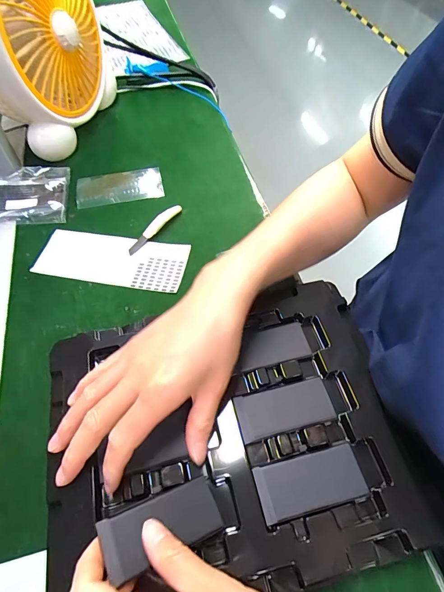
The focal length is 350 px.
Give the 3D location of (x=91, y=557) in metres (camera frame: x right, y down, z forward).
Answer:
(-0.076, 0.153, 0.207)

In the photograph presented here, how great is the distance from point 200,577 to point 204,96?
609 mm

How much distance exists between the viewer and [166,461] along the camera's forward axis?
0.874 feet

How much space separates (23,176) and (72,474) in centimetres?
37.4

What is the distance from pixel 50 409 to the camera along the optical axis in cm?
29.5

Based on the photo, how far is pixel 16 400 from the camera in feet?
0.998

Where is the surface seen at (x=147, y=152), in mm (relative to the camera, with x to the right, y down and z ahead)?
(-105, -203, 501)

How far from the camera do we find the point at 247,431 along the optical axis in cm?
27.7

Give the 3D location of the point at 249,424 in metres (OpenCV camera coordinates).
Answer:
(0.022, 0.102, 0.280)

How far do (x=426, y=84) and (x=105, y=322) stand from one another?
0.331 meters

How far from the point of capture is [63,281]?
1.230 feet

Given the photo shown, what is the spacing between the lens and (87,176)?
47.1 centimetres

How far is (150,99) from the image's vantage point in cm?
57.3

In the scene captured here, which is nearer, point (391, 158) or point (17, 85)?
point (391, 158)

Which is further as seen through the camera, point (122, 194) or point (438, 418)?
point (122, 194)

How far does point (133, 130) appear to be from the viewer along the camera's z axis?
1.695ft

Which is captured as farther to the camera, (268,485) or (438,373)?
(268,485)

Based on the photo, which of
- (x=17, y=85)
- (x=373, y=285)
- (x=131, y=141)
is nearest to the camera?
(x=373, y=285)

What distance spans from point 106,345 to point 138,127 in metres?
0.357

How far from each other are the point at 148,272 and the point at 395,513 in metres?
0.296

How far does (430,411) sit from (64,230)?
0.395 metres

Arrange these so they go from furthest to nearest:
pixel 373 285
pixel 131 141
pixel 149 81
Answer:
pixel 149 81
pixel 131 141
pixel 373 285

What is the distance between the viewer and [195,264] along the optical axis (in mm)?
384
